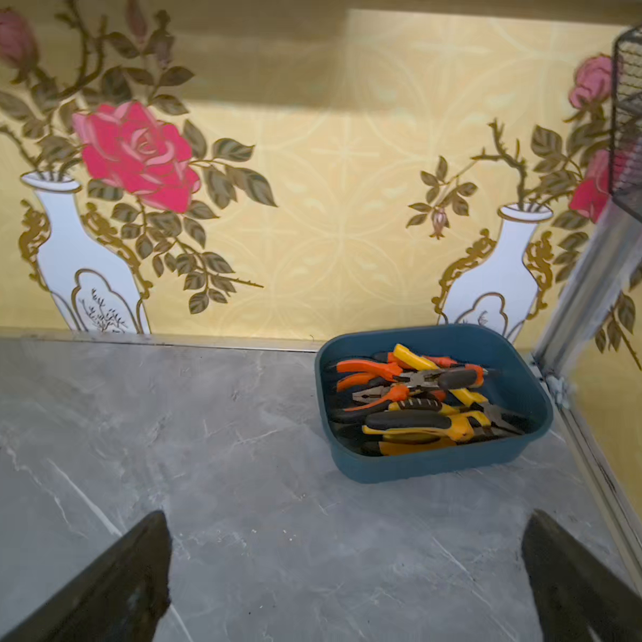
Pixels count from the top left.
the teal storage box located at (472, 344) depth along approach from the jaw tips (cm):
35.0
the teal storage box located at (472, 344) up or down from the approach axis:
down
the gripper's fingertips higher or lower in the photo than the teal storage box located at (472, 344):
lower
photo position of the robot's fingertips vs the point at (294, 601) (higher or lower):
higher
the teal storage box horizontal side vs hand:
right
